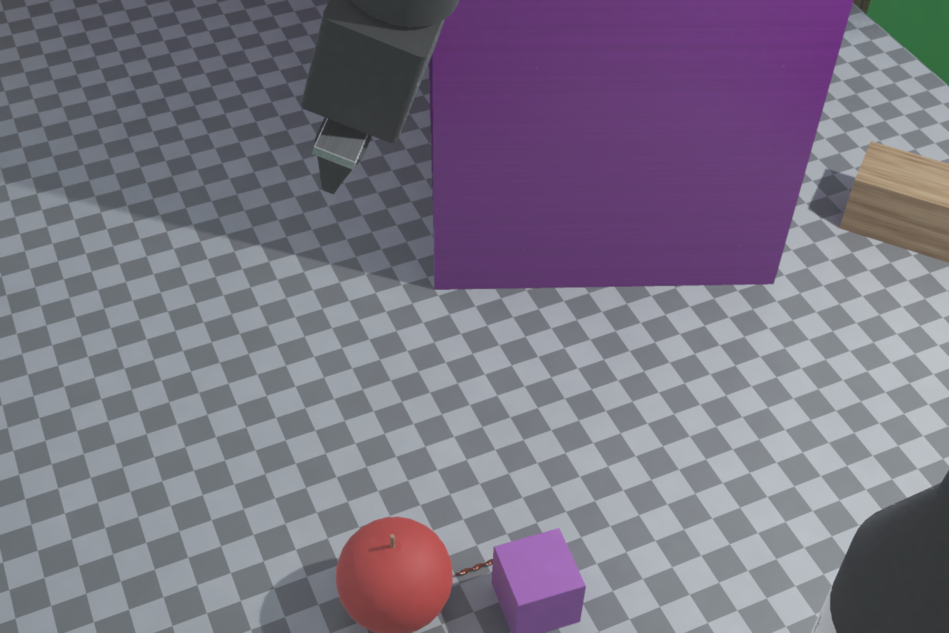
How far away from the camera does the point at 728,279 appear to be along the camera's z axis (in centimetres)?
91.0

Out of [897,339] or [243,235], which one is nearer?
[897,339]

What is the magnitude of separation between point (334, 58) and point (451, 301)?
1.171 ft

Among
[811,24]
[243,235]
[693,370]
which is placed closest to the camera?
[811,24]

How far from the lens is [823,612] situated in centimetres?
57.7

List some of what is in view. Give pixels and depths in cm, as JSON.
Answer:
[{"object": "cube", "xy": [537, 583], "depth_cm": 69.4}]

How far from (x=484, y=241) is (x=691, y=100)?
6.94 inches

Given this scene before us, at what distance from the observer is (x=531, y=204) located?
2.780 ft

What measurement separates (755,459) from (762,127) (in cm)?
21.6

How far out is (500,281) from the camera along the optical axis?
901 millimetres

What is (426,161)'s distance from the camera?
3.290ft

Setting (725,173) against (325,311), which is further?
(325,311)

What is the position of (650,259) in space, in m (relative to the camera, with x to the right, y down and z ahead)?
(0.126, -0.041, 0.891)

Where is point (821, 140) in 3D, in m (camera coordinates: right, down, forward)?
(0.289, -0.146, 1.032)

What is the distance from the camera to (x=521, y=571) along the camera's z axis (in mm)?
699

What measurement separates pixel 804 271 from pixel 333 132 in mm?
464

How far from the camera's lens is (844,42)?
3.703 ft

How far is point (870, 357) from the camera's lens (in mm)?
868
